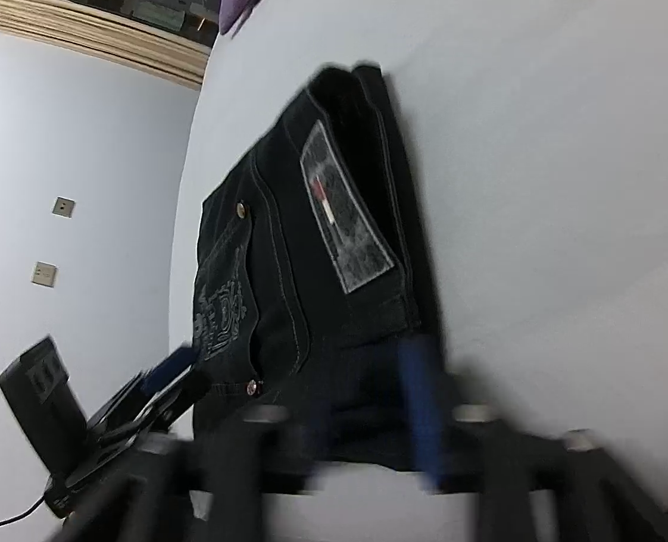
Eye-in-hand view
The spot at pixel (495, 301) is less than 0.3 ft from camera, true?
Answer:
no
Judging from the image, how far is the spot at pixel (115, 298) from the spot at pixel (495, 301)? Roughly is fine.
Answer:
5 ft
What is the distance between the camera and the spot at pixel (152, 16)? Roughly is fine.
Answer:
8 ft
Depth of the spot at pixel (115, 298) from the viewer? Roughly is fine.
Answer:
4 ft
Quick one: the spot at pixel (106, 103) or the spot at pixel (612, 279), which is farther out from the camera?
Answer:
the spot at pixel (106, 103)
